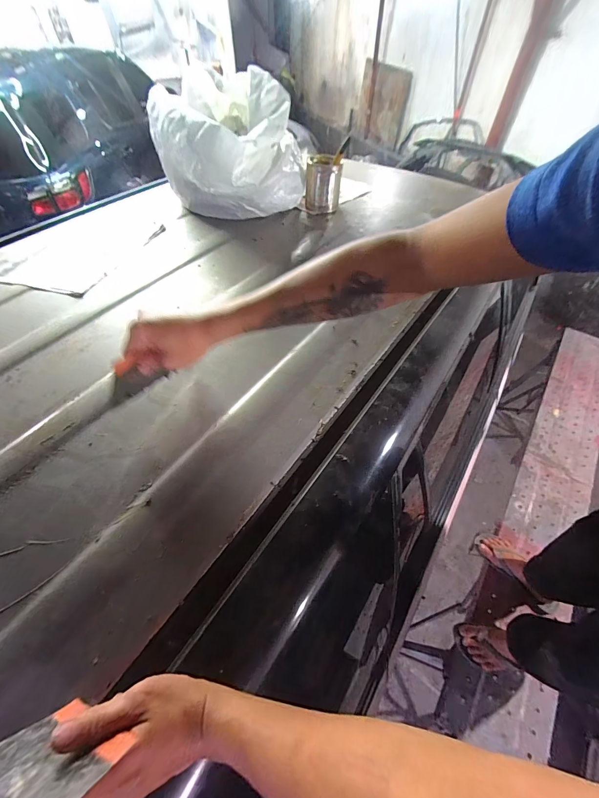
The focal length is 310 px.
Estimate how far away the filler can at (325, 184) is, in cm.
84.9
